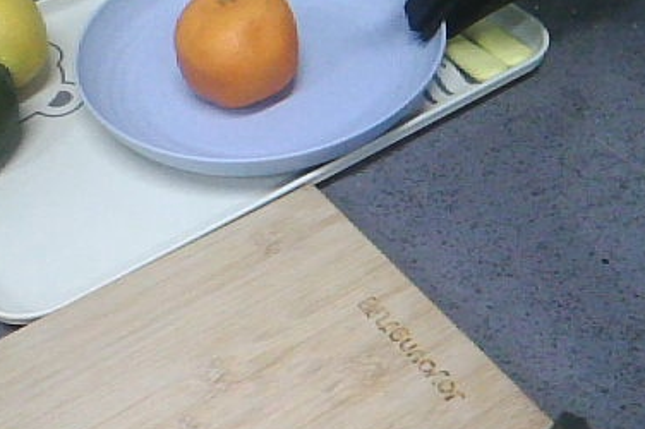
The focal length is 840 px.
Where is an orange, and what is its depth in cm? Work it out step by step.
Position in the image: (237, 30)
Opposite edges: (175, 44), (297, 44)
Apparent size = 297 − 175 = 122 px
Real size ≈ 6.9 cm
Distance = focal length × real size ÷ apparent size = 840 × 6.9 ÷ 122 = 47.5 cm
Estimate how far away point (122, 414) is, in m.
0.372
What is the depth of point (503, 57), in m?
0.517
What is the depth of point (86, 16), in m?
0.588
